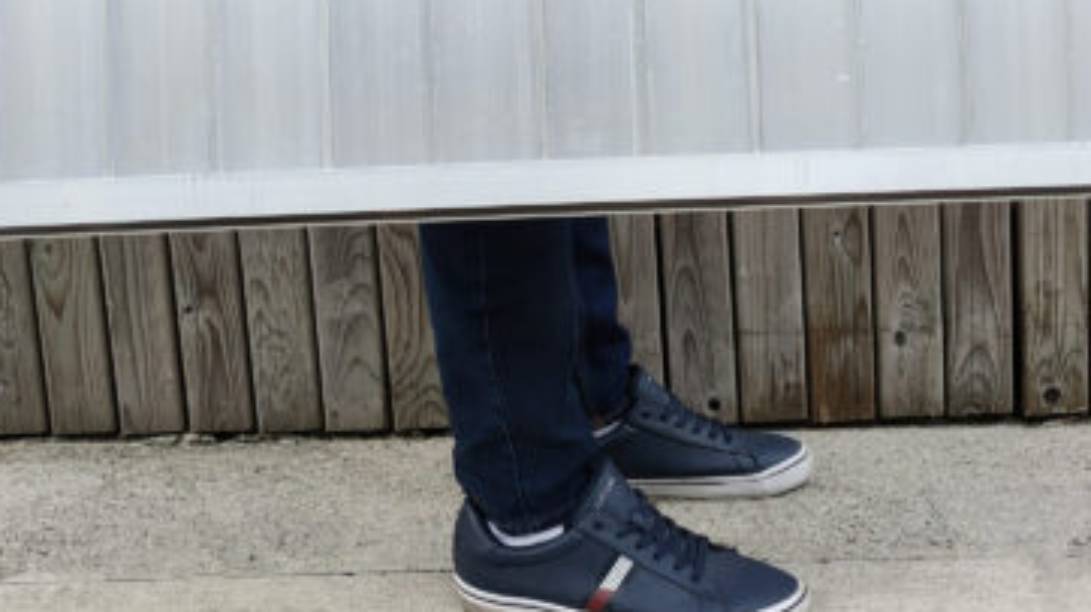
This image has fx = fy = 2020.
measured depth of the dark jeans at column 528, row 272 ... 166.5 centimetres
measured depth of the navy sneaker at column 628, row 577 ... 169.0 centimetres
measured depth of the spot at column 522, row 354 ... 167.8 centimetres
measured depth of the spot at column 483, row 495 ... 173.0 centimetres
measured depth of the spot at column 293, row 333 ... 216.8 centimetres
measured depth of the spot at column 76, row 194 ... 154.7 centimetres
